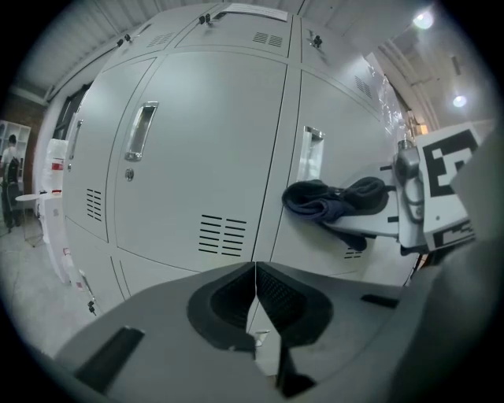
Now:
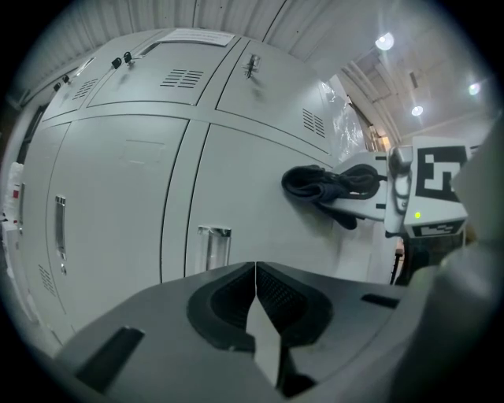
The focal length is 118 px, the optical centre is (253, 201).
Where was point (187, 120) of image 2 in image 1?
[286, 64]
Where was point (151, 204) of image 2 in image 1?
[269, 106]
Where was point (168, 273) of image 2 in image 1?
[277, 159]
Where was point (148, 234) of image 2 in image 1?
[265, 125]
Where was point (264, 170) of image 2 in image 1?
[339, 106]
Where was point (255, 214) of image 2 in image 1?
[337, 131]
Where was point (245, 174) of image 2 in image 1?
[328, 104]
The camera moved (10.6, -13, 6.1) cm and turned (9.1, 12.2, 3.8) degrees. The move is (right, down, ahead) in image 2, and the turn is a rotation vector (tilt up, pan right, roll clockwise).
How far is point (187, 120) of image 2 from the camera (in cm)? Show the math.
Match in image 1: (286, 64)
Lens distortion: too large to triangulate
Depth by eye ≈ 14.1 cm
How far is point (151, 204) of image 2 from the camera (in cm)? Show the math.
Match in image 1: (269, 106)
Lens distortion: too large to triangulate
Depth by eye ≈ 12.1 cm
